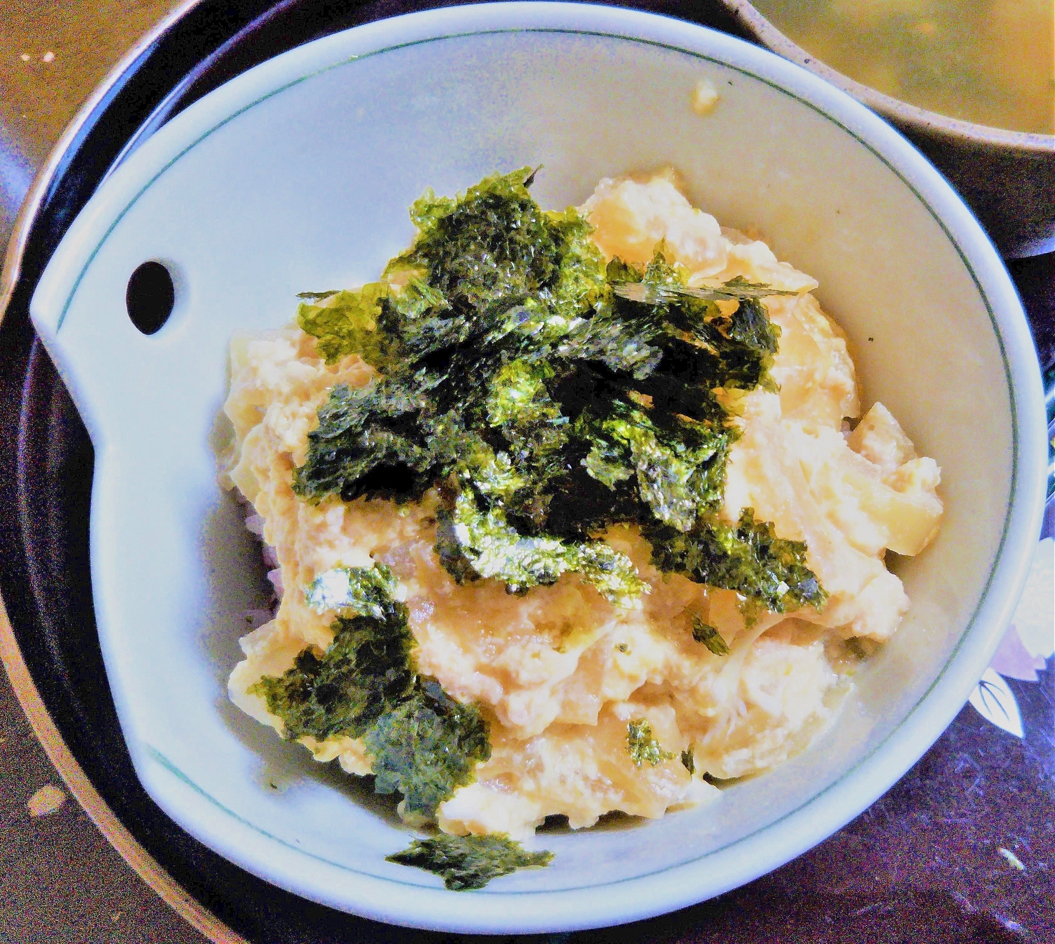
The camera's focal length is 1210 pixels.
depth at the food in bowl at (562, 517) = 198 millimetres
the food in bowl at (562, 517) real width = 116 millimetres
